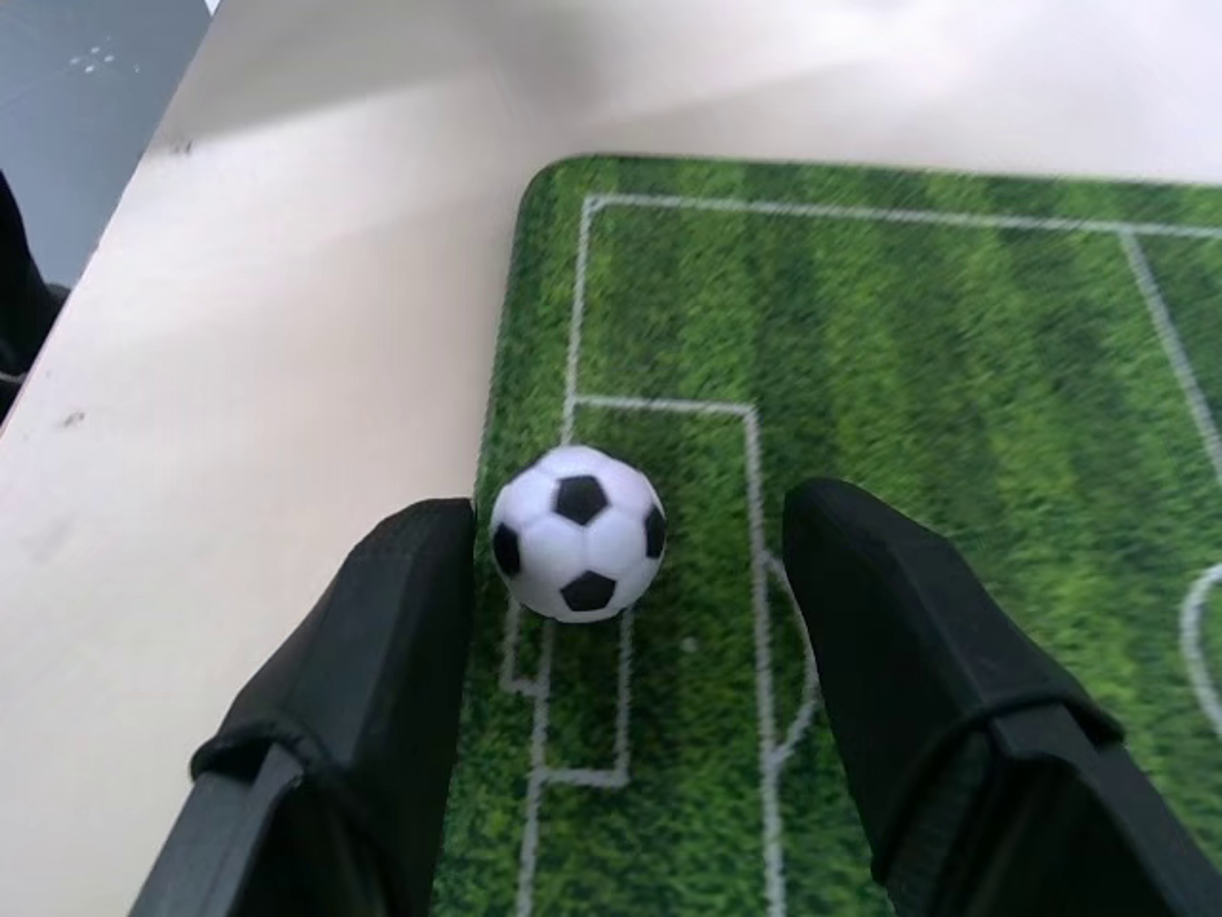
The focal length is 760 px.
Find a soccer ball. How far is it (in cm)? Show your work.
Location: (579, 532)
Endpoints: (497, 500), (657, 573)
Apparent span = √((657 − 497)² + (573 − 500)²) = 176 px
Actual span ≈ 2.3 cm
Distance = focal length × actual span / apparent span = 760 × 2.3 / 176 = 9.9 cm
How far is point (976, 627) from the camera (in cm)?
6.7
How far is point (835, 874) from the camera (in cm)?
9.3
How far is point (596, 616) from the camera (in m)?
0.099
